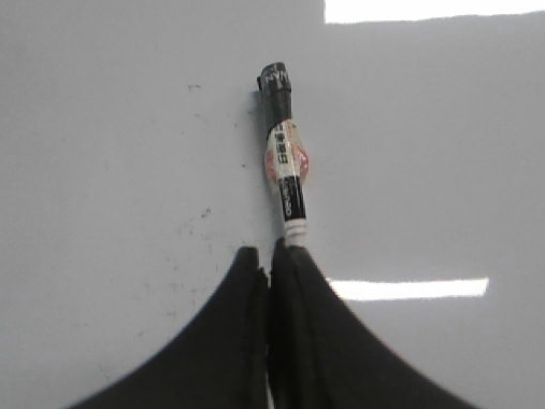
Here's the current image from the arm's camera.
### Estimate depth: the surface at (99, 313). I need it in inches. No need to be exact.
Measured from the camera, the surface at (99, 313) is 14 inches away.

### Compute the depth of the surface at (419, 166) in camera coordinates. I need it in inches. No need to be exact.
The z-distance from the camera to the surface at (419, 166) is 14 inches.

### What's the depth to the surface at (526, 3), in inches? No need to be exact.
The distance from the camera to the surface at (526, 3) comes out to 15 inches.

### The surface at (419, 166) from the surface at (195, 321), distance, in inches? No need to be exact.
distance from the surface at (419, 166) to the surface at (195, 321) is roughly 12 inches

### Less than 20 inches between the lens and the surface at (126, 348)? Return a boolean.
True

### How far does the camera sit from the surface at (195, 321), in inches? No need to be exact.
The distance from the camera to the surface at (195, 321) comes out to 4 inches.

